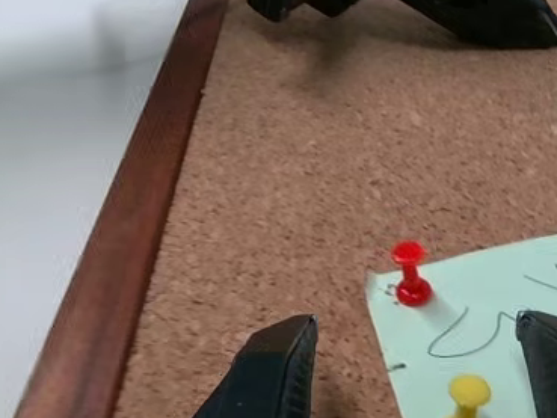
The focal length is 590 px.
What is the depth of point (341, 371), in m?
0.115
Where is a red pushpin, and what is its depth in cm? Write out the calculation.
Location: (415, 293)
Endpoints: (408, 241), (415, 305)
Span in pixels = √((415 - 408)² + (305 - 241)²) = 64 px
Physical span ≈ 1.4 cm
Distance from the camera = focal length · physical span / span in pixels = 590 · 1.4 / 64 = 12.9 cm
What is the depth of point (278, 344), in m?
0.097
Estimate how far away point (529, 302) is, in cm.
12.4
